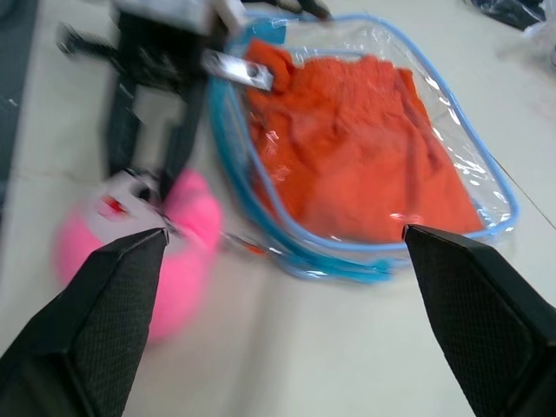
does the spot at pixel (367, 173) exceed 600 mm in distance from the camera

no

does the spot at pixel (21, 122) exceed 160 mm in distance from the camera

yes

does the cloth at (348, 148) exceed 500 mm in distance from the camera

no

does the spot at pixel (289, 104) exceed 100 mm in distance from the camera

yes

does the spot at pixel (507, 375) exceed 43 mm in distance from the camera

yes

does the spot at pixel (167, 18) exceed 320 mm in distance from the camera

no

